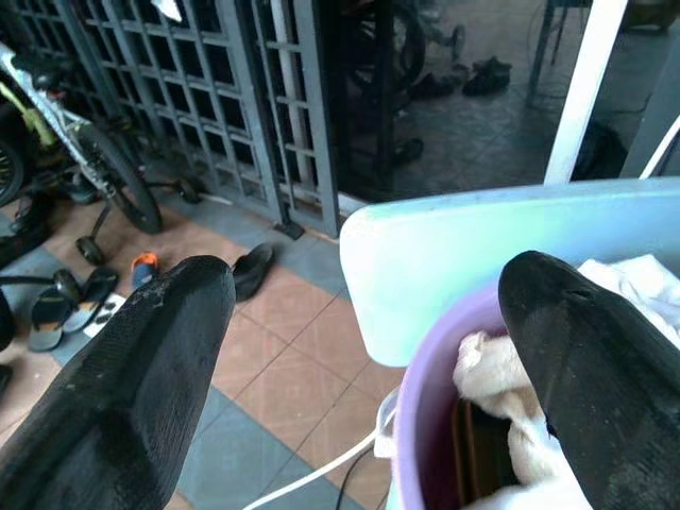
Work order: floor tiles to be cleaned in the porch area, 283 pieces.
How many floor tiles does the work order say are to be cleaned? The work order says 283 pieces are to be cleaned.
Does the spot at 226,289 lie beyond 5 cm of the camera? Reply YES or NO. YES
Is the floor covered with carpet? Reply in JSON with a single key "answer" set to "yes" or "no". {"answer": "no"}
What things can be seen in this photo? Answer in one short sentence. There is a bicycle, a grey metal gate, shoes and sandals on a tiled floor, a pale blue plastic surface, a purple tub of cloths, a white cable and two black gripper fingers.
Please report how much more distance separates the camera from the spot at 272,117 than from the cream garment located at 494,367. 78.7 cm
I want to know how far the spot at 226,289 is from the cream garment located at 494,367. 28.2 cm
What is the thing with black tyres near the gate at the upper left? A bicycle
